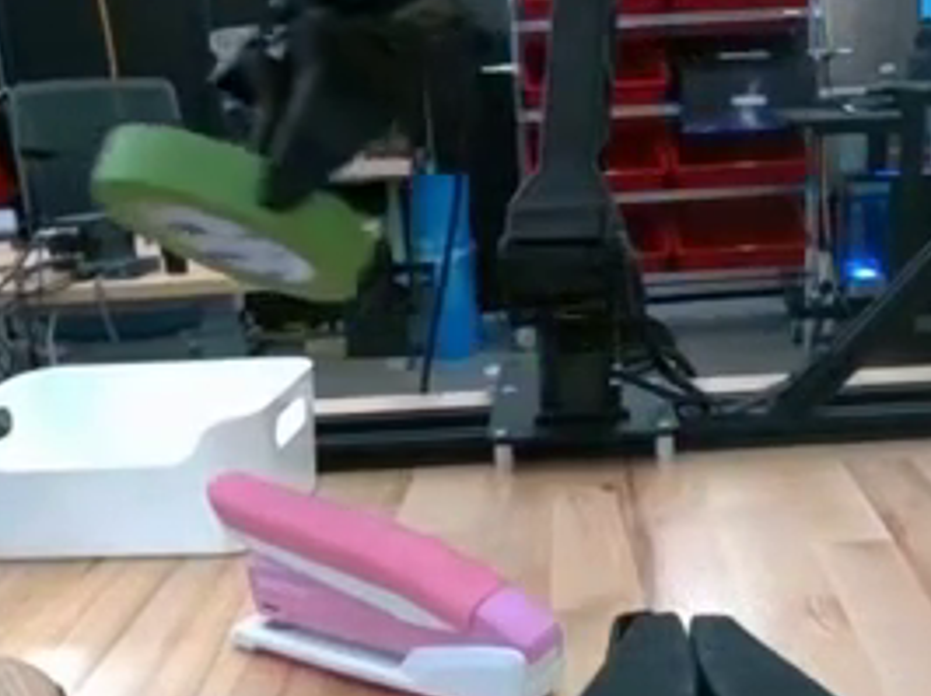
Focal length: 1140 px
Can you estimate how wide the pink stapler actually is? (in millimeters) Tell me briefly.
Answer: The true width of the pink stapler is 68mm.
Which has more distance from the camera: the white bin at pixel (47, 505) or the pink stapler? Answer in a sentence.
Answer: Comparing the white bin at pixel (47, 505) and the pink stapler, the more distant object is the white bin.
